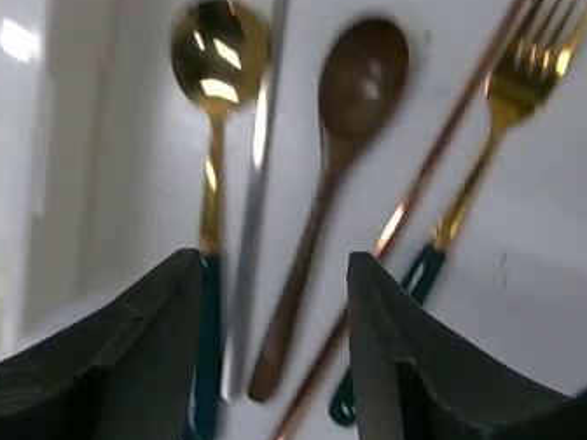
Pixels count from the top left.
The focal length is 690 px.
Select true or false: the gold fork located at (537, 53) is to the right of the brown spoon located at (362, 79).
(A) true (B) false
A

Camera's view: is rightward or leftward the way to push the brown spoon located at (362, 79) so it ends up touching the gold fork located at (537, 53)?
(A) leftward (B) rightward
B

If the gold spoon located at (217, 53) were slid straight toward the copper chopstick located at (458, 114), would it move right or left across the image?
(A) right (B) left
A

Leave the leftmost of the two items and take the other. Which one gets taken, the gold spoon located at (217, 53) or the copper chopstick located at (458, 114)?
(A) the copper chopstick (B) the gold spoon
A

